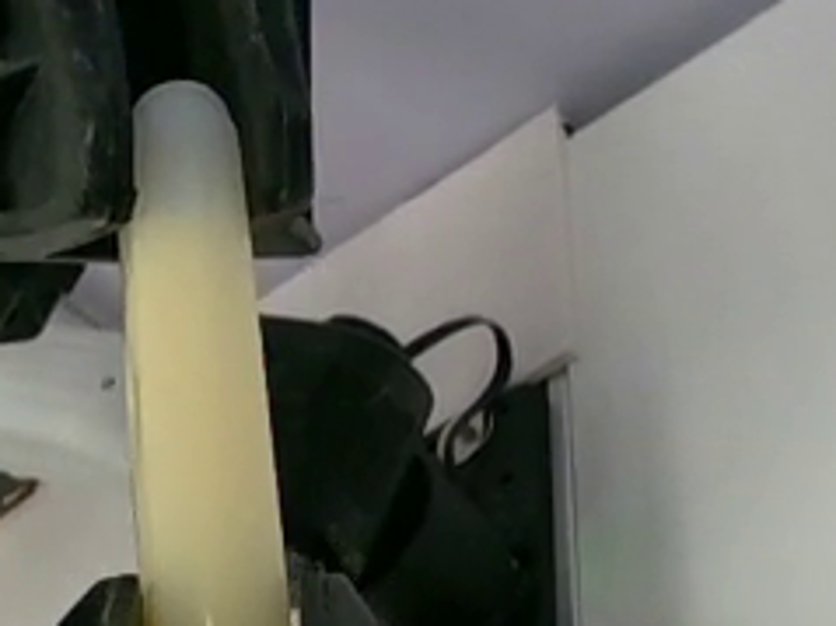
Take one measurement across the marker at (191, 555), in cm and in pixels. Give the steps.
Physical span ≈ 1.4 cm
Edges: (141, 558), (280, 550)
Span in pixels = √((280 − 141)² + (558 − 550)²) = 139 px
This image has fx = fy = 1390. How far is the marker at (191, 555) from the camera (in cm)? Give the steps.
Distance = focal length × physical span / span in pixels = 1390 × 1.4 / 139 = 14.0 cm
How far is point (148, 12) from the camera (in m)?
0.20
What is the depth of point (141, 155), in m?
0.16
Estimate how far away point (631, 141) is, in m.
0.63
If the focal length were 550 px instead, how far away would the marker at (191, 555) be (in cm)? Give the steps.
Distance = focal length × physical span / span in pixels = 550 × 1.4 / 139 = 5.5 cm
